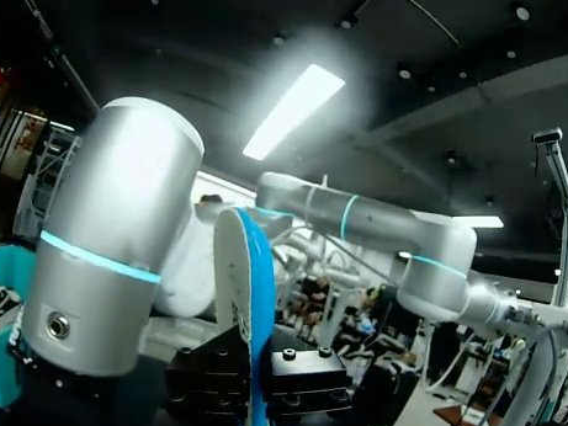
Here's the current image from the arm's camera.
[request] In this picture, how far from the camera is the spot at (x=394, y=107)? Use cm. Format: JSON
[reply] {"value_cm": 223.0}
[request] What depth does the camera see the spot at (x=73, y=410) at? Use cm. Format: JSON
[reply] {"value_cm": 8.8}
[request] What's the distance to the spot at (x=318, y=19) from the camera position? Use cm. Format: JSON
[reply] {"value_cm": 163.9}
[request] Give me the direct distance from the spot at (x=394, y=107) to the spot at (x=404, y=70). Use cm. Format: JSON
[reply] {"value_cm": 45.9}
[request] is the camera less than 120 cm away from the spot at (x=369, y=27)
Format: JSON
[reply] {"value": false}
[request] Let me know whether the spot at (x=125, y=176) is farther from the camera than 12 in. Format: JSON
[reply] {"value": false}
